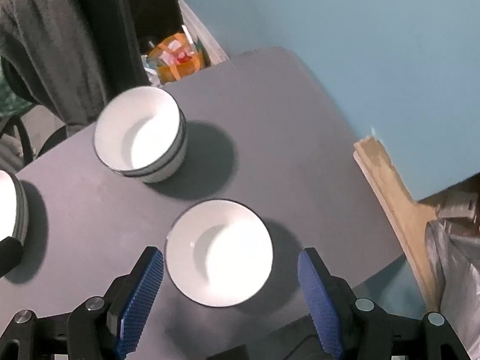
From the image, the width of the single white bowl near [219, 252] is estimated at 11 centimetres.
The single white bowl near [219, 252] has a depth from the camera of 30 centimetres.
